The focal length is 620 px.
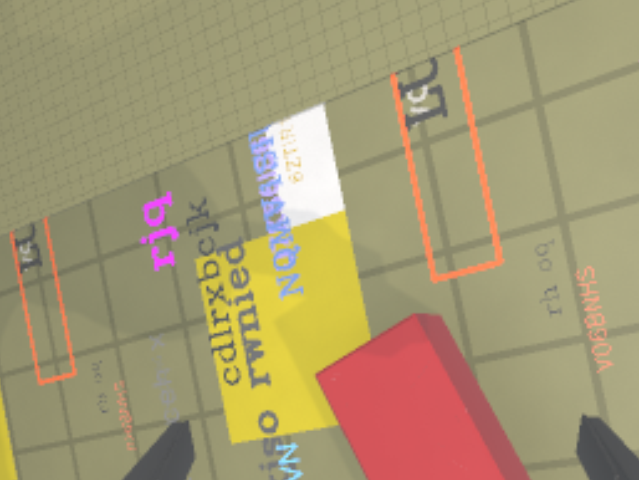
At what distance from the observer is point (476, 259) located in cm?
25.9

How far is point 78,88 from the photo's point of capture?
153.2cm

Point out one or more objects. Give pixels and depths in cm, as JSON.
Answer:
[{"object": "block", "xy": [453, 478], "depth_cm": 21.2}]

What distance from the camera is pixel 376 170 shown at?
0.935 ft

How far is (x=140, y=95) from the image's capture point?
1.446 metres

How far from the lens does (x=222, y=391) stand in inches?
12.11

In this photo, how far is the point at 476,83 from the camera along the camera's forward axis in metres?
0.270
